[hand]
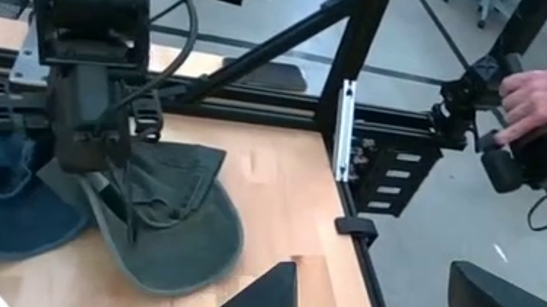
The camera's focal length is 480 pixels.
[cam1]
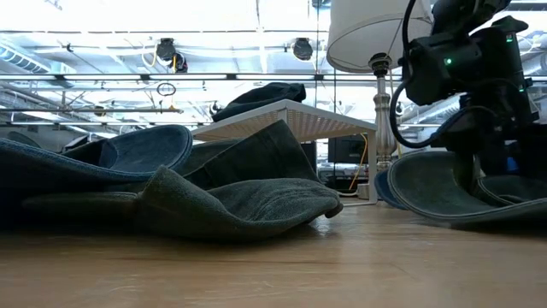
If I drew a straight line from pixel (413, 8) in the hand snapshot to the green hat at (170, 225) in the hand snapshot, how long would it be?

around 335.5 centimetres

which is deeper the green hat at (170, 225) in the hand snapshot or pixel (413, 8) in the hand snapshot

pixel (413, 8) in the hand snapshot

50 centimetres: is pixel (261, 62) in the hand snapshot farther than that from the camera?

yes

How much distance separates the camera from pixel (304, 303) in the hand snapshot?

around 53.3 centimetres

